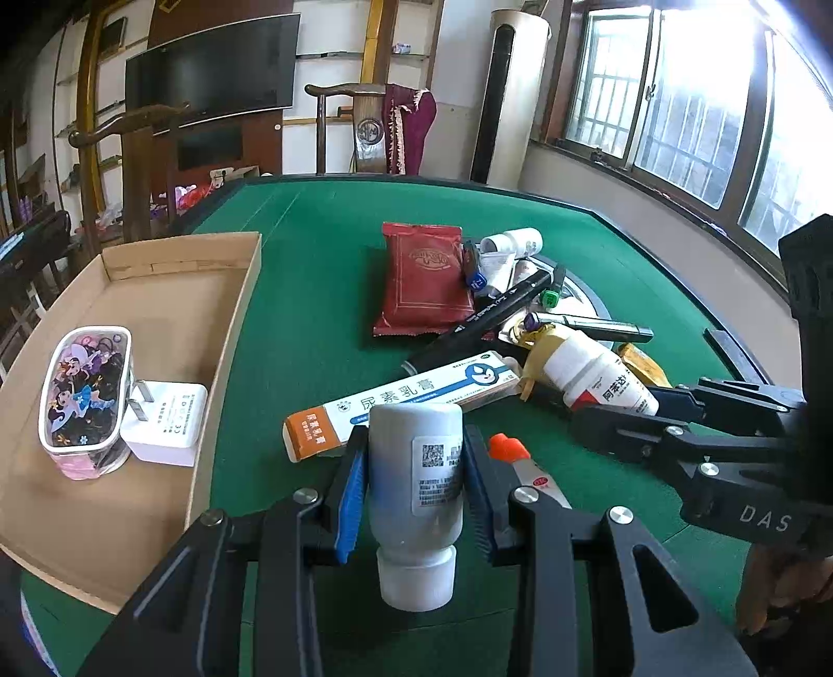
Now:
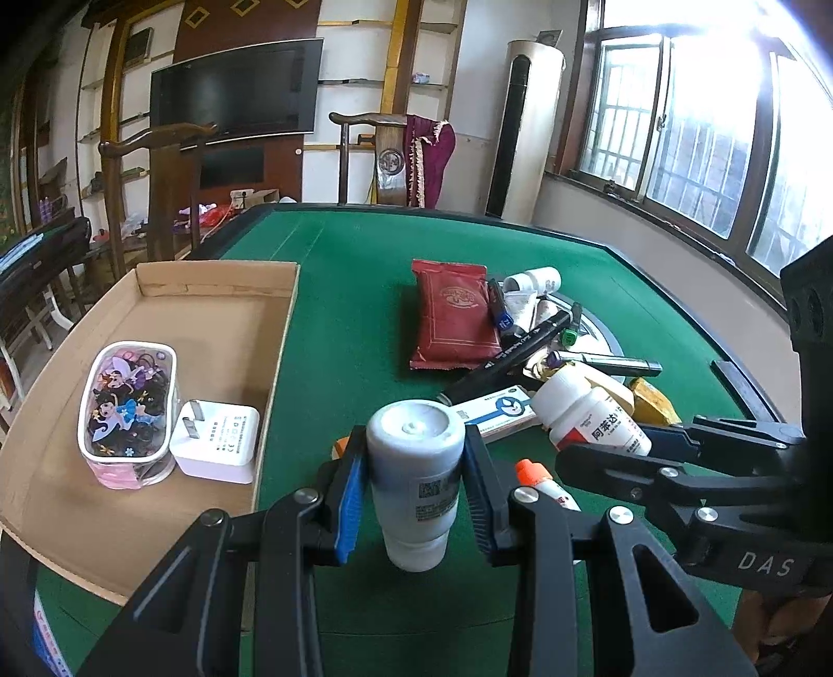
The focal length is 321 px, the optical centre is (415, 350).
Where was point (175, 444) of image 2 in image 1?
[125, 429]
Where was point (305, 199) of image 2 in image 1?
[284, 173]
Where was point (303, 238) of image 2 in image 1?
[275, 209]
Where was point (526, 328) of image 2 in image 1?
[502, 289]
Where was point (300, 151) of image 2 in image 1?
[279, 127]
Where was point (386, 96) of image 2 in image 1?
[366, 68]
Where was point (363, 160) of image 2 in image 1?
[343, 132]
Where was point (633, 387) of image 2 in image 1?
[622, 353]
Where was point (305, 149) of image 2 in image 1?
[284, 124]
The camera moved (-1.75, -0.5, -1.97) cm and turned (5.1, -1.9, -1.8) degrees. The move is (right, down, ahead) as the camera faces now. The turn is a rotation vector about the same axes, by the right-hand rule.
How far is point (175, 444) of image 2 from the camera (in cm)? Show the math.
In image 1: (125, 429)
Lens distortion: too large to triangulate
Depth ≈ 12.9 cm
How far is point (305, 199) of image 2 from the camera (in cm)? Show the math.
In image 1: (284, 173)
Lens distortion: too large to triangulate
Depth ≈ 199.0 cm
